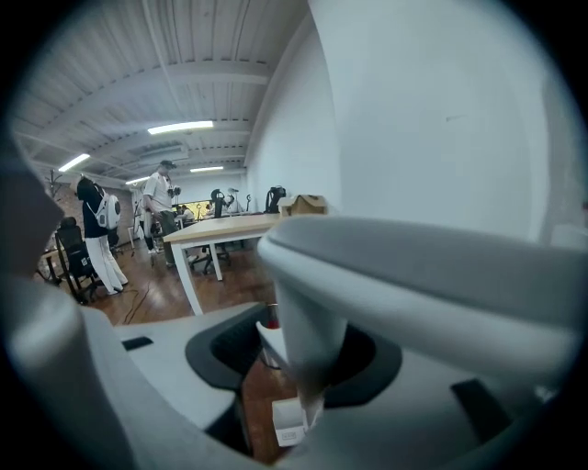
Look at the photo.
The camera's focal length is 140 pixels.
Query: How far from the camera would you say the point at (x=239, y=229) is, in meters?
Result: Relative to the camera, the point at (x=239, y=229) sits at a depth of 0.691 meters.
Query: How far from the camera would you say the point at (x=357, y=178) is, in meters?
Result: Relative to the camera, the point at (x=357, y=178) sits at a depth of 0.411 meters.
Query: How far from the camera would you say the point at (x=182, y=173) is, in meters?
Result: Relative to the camera, the point at (x=182, y=173) sits at a depth of 3.727 meters.
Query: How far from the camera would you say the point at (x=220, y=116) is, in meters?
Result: Relative to the camera, the point at (x=220, y=116) sits at a depth of 2.401 meters.
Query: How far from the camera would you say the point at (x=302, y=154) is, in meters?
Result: Relative to the camera, the point at (x=302, y=154) sits at a depth of 1.165 meters.
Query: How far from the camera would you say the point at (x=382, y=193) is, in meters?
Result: Relative to the camera, the point at (x=382, y=193) sits at a depth of 0.339 meters.
